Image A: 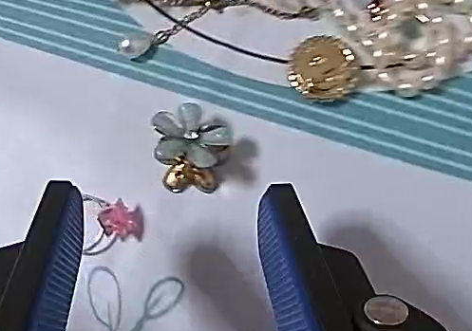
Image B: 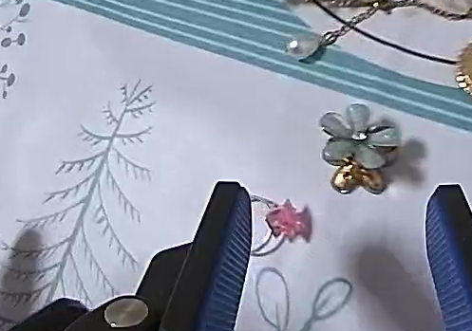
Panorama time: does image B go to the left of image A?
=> yes
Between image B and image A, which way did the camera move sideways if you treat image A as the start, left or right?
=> left
